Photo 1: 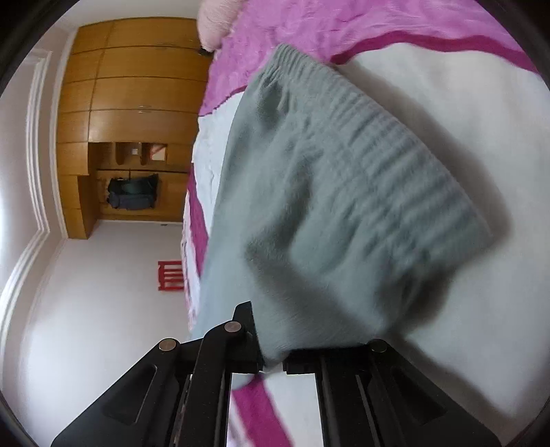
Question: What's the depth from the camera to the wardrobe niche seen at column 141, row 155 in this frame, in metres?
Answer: 2.23 m

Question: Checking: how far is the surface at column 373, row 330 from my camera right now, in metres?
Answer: 0.07 m

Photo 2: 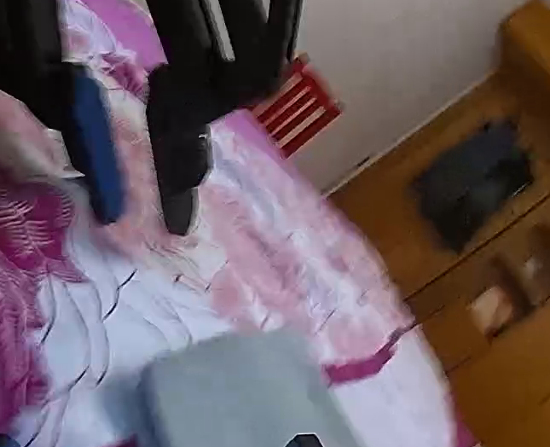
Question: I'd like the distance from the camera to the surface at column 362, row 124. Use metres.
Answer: 2.97 m

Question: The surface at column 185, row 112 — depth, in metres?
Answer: 0.17 m

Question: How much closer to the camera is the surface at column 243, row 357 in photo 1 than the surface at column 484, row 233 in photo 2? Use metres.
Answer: 3.10 m

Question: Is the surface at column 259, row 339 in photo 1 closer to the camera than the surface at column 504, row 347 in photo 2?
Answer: yes

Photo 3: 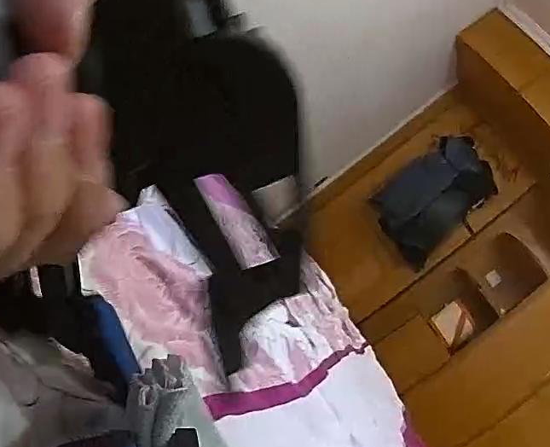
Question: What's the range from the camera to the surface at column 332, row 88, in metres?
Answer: 2.64 m

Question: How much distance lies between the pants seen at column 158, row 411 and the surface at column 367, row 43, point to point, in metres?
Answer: 2.60 m

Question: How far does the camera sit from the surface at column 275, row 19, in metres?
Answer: 1.97 m

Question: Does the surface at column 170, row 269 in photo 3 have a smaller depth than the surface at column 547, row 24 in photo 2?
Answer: yes

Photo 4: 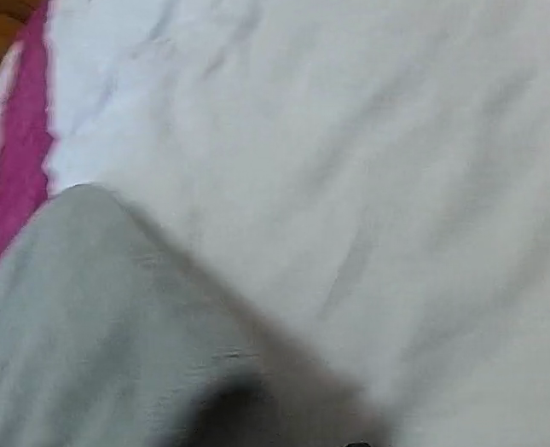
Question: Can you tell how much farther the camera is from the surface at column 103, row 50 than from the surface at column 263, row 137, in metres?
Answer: 0.21 m

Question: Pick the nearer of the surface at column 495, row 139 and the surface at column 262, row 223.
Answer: the surface at column 495, row 139

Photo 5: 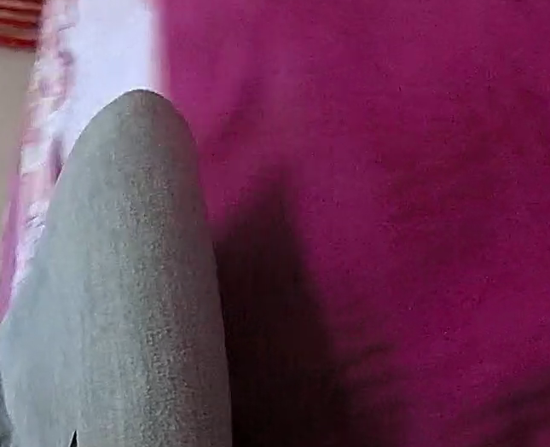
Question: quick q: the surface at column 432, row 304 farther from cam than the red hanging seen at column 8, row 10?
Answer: no

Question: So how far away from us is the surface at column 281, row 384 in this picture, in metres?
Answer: 0.13 m

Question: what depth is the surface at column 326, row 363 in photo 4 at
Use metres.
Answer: 0.12 m

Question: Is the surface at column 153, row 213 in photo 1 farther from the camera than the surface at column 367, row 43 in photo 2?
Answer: yes

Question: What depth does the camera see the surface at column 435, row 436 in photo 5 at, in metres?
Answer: 0.09 m

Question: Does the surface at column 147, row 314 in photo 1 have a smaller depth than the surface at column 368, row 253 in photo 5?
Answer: no

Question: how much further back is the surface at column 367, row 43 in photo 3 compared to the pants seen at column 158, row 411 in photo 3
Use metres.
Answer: 2.37 m

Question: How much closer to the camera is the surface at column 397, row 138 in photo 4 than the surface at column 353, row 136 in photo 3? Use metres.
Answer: 3.09 m

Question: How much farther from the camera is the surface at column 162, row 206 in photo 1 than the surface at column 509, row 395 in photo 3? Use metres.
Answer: 0.48 m

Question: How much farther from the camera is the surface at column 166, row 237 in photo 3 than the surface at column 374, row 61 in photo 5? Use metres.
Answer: 0.25 m

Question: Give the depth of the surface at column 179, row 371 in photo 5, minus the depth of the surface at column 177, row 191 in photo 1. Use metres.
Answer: -2.78 m

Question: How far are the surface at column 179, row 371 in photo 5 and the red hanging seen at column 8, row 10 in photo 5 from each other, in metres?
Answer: 2.32 m

